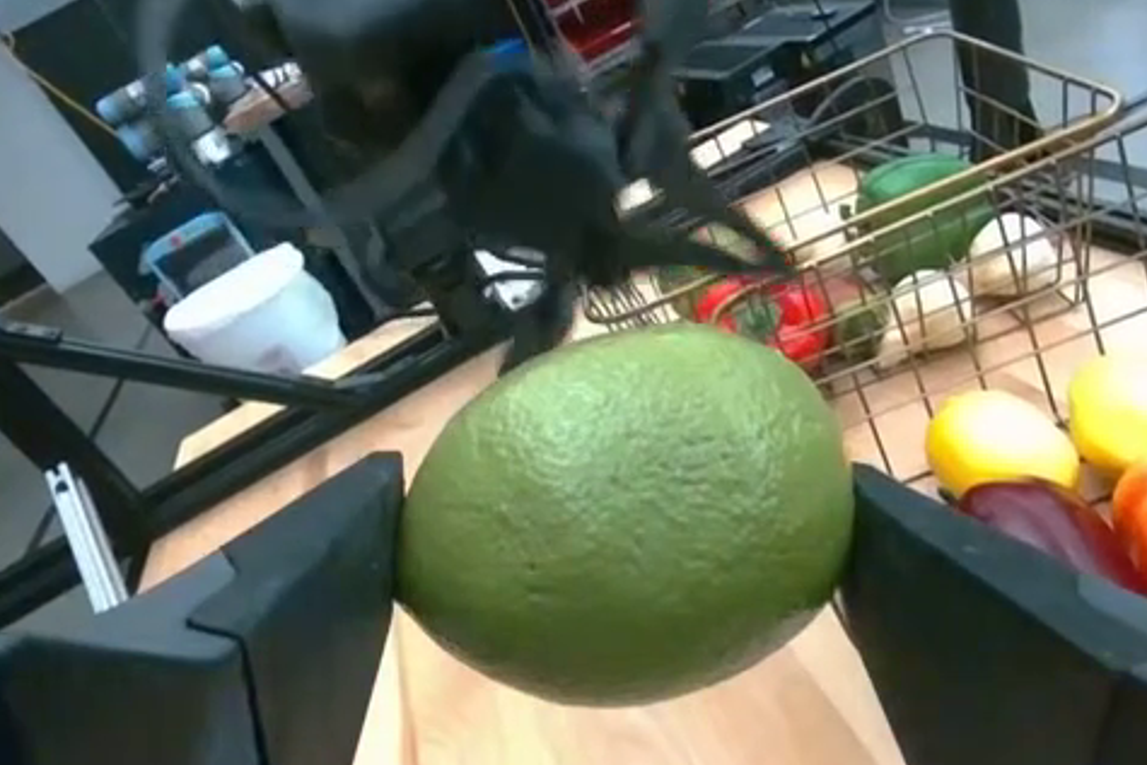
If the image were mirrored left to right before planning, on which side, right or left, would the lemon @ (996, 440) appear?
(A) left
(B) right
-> A
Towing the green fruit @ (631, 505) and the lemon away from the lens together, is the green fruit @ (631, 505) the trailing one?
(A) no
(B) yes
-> B
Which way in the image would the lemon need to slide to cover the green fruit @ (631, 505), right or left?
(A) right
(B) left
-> B
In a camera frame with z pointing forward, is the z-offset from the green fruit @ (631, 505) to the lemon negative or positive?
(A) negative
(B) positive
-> B
